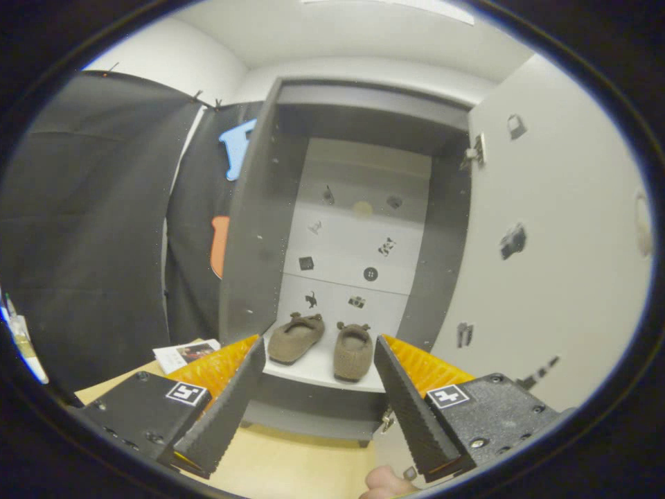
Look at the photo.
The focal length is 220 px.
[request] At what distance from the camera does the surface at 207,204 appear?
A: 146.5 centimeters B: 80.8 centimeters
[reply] B: 80.8 centimeters
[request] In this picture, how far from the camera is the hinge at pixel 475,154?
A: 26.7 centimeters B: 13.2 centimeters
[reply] A: 26.7 centimeters
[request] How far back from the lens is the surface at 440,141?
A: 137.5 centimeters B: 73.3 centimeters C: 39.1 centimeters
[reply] C: 39.1 centimeters
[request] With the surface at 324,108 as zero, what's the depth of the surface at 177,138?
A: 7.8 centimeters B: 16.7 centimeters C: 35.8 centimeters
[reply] C: 35.8 centimeters
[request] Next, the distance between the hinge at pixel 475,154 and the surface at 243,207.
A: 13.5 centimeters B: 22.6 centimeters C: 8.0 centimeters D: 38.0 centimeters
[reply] D: 38.0 centimeters
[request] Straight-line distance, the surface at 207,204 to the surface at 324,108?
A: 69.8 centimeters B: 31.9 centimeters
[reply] A: 69.8 centimeters
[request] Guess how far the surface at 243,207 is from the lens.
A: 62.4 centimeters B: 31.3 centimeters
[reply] B: 31.3 centimeters
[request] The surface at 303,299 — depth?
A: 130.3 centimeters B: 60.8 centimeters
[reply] B: 60.8 centimeters
